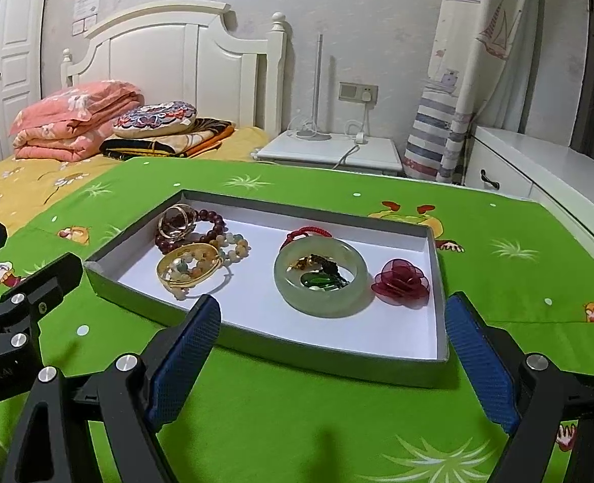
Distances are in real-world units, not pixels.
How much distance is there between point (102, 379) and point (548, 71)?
115.4 cm

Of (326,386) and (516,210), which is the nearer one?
(326,386)

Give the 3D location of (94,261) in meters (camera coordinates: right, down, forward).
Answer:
(-0.178, 0.021, 0.234)

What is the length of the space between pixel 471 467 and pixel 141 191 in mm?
493

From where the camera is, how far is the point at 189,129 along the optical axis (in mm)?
1170

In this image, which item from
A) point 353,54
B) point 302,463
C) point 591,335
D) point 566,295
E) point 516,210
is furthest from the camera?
point 353,54

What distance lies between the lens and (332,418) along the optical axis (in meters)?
0.168

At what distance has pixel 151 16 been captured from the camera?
118.6 centimetres

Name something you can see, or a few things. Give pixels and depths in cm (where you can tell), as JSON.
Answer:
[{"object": "shallow grey tray", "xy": [332, 361], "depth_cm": 18.3}, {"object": "dark red bead bracelet", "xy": [217, 226]}, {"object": "pale green jade bangle", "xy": [291, 287]}, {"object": "red cord", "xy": [306, 233]}, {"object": "red flower", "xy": [401, 279], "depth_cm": 24.3}, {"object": "gold bangle", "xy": [169, 274]}]

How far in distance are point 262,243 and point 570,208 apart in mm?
460

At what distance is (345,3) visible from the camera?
105.9 centimetres

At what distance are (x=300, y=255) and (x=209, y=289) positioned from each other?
0.279ft

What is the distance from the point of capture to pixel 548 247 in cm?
31.5

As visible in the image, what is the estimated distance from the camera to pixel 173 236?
31.0cm

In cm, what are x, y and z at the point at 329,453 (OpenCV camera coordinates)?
(1.4, 12.1, 14.8)

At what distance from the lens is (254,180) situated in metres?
0.472

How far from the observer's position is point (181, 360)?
0.276ft

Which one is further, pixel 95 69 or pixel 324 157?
pixel 95 69
